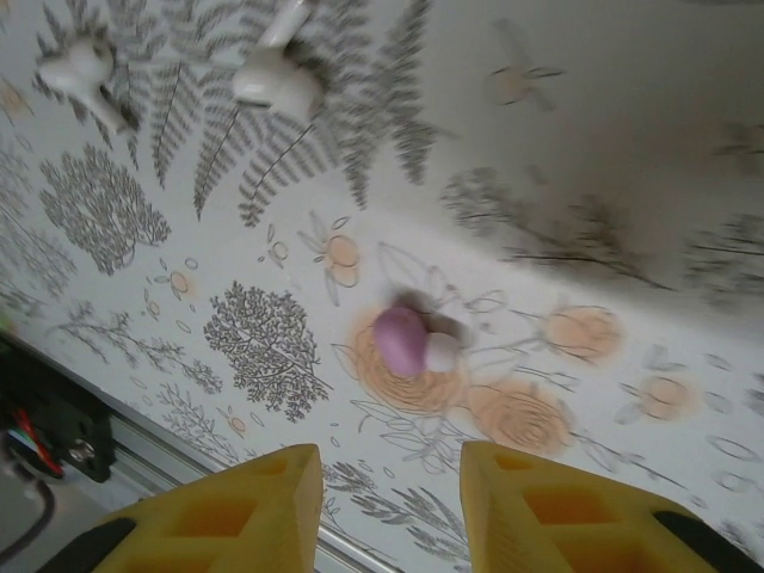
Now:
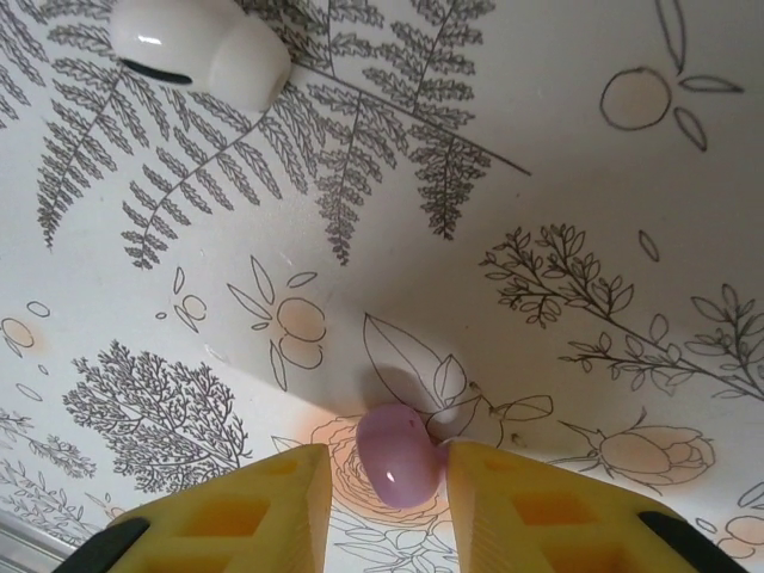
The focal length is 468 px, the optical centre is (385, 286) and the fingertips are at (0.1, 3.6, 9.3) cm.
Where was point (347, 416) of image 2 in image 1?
[377, 321]
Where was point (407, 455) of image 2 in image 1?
[417, 351]
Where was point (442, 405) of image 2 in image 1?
[433, 305]
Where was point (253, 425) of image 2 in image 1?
[319, 336]
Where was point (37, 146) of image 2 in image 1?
[195, 157]
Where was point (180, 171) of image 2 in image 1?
[269, 162]
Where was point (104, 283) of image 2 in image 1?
[228, 240]
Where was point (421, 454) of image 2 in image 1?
[425, 348]
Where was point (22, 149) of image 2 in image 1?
[186, 160]
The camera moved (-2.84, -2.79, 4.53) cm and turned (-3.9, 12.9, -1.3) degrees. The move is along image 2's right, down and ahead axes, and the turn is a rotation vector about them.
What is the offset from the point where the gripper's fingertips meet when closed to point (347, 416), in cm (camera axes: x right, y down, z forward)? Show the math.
Same point in image 1: (377, 321)
Lens distortion: small
With the camera's turn undone = (377, 321) rotated by (3.9, -12.9, 1.3) degrees = (269, 288)
Parallax in y = 288 − 416 = -128 px
Pixels from centre = 288 − 286 = 2 px
Depth = (focal length × move down − pixels from centre × move ahead) / parallax = (468 × (-2.79) − 2 × 4.53) / (-128) = (-1305.72 − 9.06) / (-128) = -1314.78 / (-128) = 10.3 cm
Right of the camera = (x − centre x) × depth / focal length = (347 − 385) × 10.3 / 468 = -0.8 cm
Down from the camera = (y − centre y) × depth / focal length = (416 − 286) × 10.3 / 468 = 2.9 cm
Offset = (right, down, depth) − fingertips = (-0.8, 2.9, 10.3) − (0.1, 3.6, 9.3) = (-0.9, -0.7, 1.0) cm
Between the fingers? maybe
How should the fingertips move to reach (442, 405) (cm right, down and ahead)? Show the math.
Same point in image 1: (433, 305)
Lens distortion: small
With the camera's turn undone = (433, 305) rotated by (3.9, -12.9, 1.3) degrees = (327, 273)
Parallax in y = 273 − 405 = -132 px
Pixels from centre = 273 − 286 = -13 px
Depth = (focal length × move down − pixels from centre × move ahead) / parallax = (468 × (-2.79) − (-13) × 4.53) / (-132) = (-1305.72 − (-58.89)) / (-132) = -1246.83 / (-132) = 9.4 cm
Right of the camera = (x − centre x) × depth / focal length = (442 − 385) × 9.4 / 468 = 1.1 cm
Down from the camera = (y − centre y) × depth / focal length = (405 − 286) × 9.4 / 468 = 2.4 cm
Offset = (right, down, depth) − fingertips = (1.1, 2.4, 9.4) − (0.1, 3.6, 9.3) = (1.0, -1.2, 0.1) cm
Between the fingers? maybe
